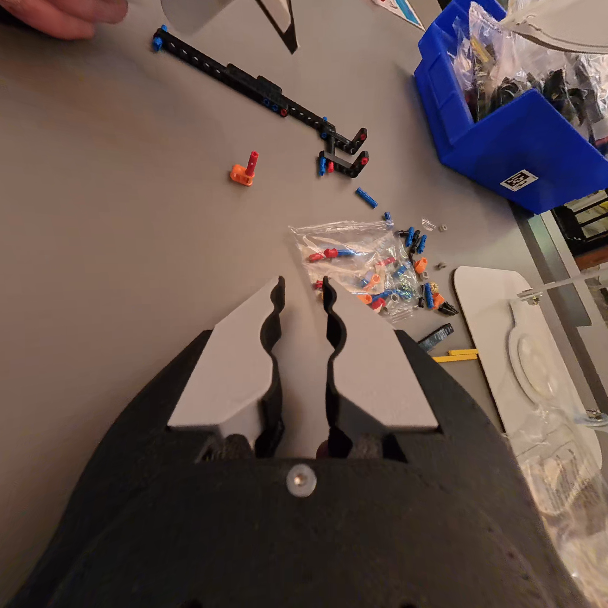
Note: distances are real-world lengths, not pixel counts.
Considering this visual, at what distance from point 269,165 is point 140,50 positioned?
0.367ft

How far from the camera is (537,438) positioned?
0.210 metres

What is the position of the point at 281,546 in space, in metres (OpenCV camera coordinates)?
(-0.004, 0.039, 0.041)

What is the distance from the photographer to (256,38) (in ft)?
0.798

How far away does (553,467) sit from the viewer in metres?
0.198

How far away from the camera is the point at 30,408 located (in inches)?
3.84

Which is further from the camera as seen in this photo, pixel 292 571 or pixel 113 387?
pixel 113 387

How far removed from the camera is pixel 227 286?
0.150 m

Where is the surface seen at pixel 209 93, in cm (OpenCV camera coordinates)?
(-7.1, -15.9, 19.3)

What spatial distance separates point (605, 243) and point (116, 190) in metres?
2.160

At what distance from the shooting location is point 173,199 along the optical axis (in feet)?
0.500

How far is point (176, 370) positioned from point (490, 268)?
34.8 centimetres

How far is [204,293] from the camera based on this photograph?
0.143 m

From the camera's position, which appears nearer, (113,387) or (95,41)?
(113,387)

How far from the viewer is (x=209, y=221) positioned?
6.24 inches

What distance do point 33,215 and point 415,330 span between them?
0.246 metres

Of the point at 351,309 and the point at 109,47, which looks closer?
the point at 351,309
